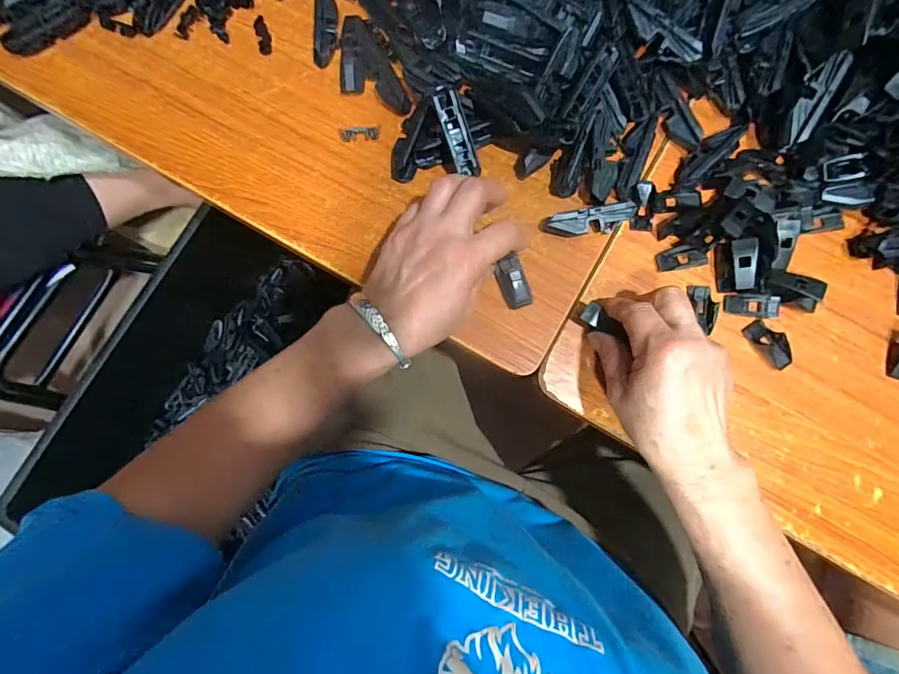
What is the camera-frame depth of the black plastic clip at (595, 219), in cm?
36.0
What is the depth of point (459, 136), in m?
0.353
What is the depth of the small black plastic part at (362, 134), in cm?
38.4
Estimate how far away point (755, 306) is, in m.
0.350
